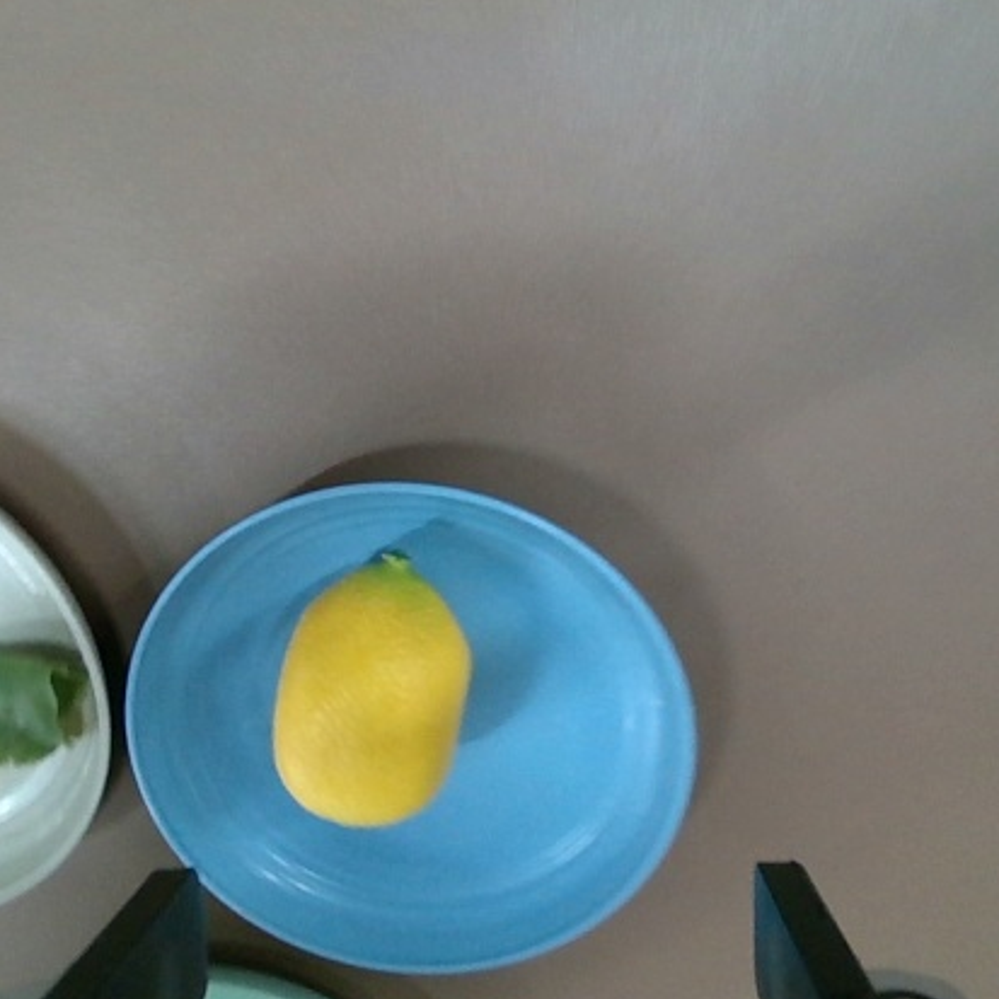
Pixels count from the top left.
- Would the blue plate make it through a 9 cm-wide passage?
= no
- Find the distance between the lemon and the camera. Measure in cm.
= 28.1
